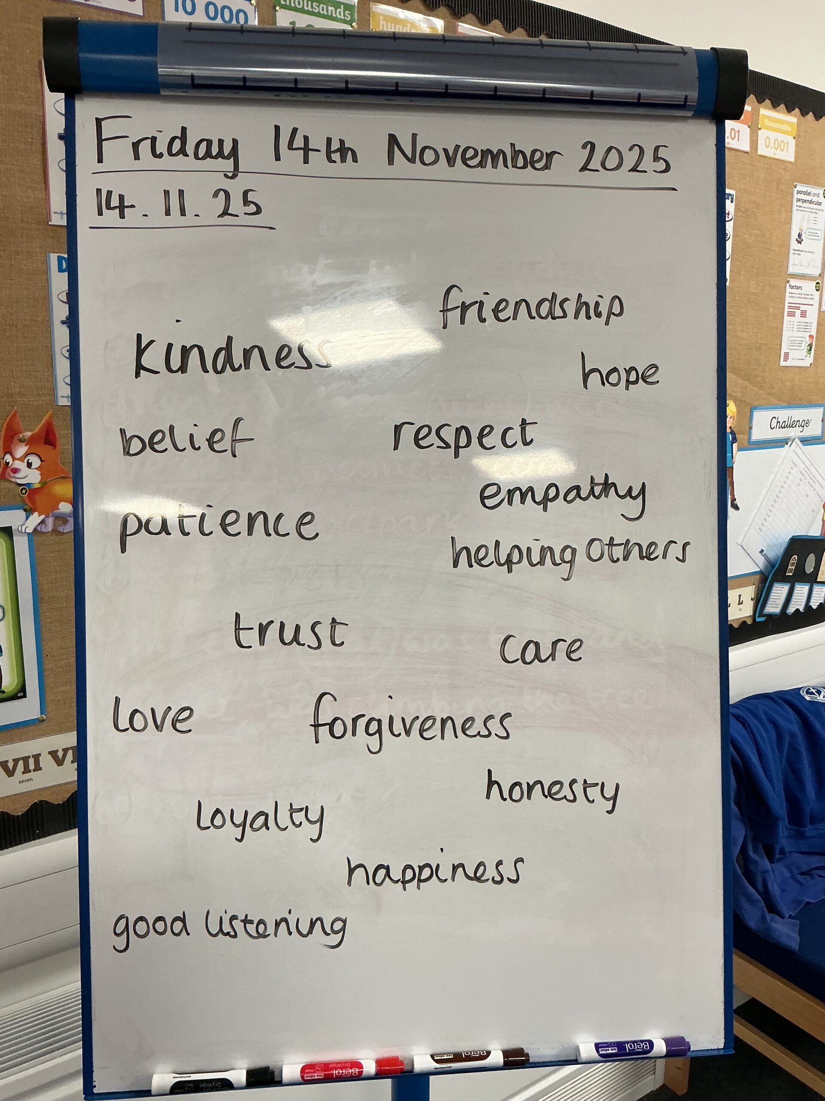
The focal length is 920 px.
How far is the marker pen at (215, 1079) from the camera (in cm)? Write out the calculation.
Edges: (152, 1085), (280, 1076)
Actual size across the view ≈ 13.1 cm
Size in the image = √((280 - 152)² + (1085 - 1076)²) = 128 px
Distance = focal length · actual size / size in the image = 920 · 13.1 / 128 = 94.2 cm
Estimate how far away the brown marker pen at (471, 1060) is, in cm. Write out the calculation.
Edges: (412, 1063), (529, 1056)
Actual size across the view ≈ 12.3 cm
Size in the image = √((529 - 412)² + (1063 - 1056)²) = 117 px
Distance = focal length · actual size / size in the image = 920 · 12.3 / 117 = 96.7 cm
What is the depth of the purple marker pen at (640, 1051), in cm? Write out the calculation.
Edges: (577, 1052), (690, 1046)
Actual size across the view ≈ 12.0 cm
Size in the image = √((690 - 577)² + (1052 - 1046)²) = 113 px
Distance = focal length · actual size / size in the image = 920 · 12.0 / 113 = 97.7 cm
